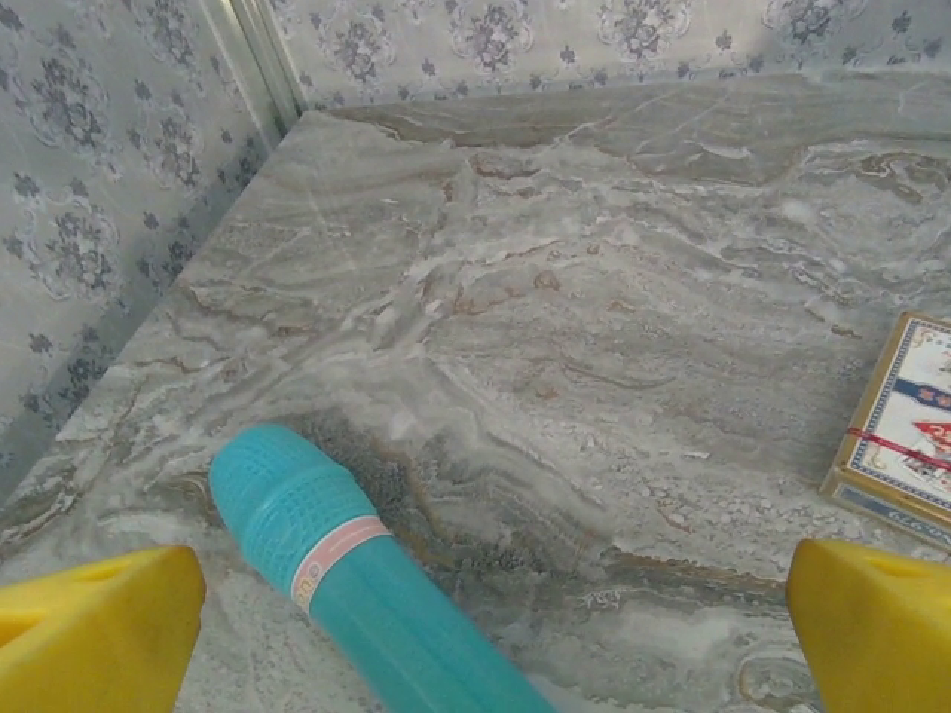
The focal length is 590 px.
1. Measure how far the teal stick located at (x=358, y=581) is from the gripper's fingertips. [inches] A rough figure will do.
That's about 4 inches.
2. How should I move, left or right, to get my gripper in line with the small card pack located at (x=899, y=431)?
Going by the photo, right.
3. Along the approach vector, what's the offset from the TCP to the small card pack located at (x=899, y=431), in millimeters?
101 millimeters.
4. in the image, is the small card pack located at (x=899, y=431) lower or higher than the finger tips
The small card pack located at (x=899, y=431) is higher in the image.
